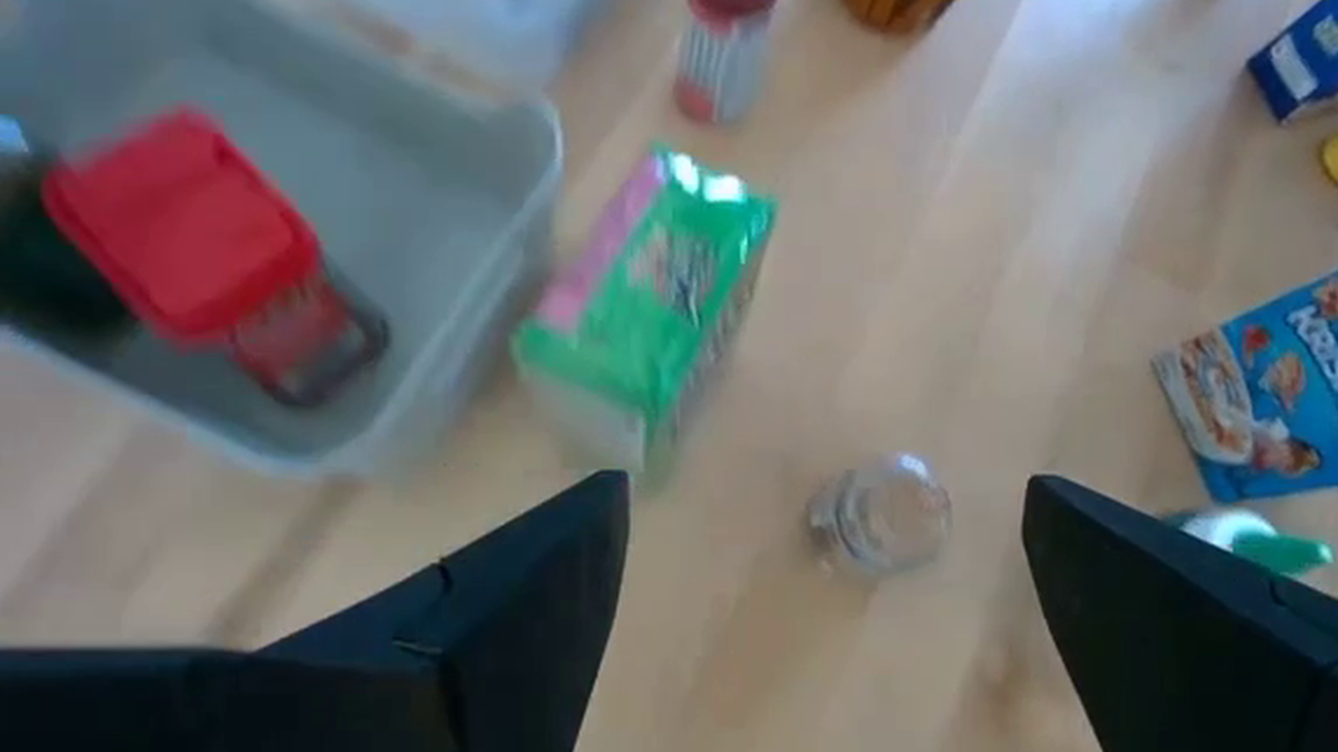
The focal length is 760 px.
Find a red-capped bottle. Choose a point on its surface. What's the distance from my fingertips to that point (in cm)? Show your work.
Where the fingertips would meet: pixel (824, 506), depth ≈ 11.0 cm
Red-capped bottle: pixel (727, 31), depth ≈ 28.8 cm
Forward = object depth − fingertip depth = 28.8 − 11.0 = 17.8 cm
Right of the fingertips ≈ -2.0 cm
Down from the fingertips ≈ -15.0 cm
Total distance = √(forward² + right² + down²) = √(17.8² + (-2.0)² + (-15.0)²) = 23.4 cm
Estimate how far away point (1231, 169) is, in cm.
39.3
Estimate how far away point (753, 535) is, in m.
0.298
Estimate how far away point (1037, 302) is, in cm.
35.0
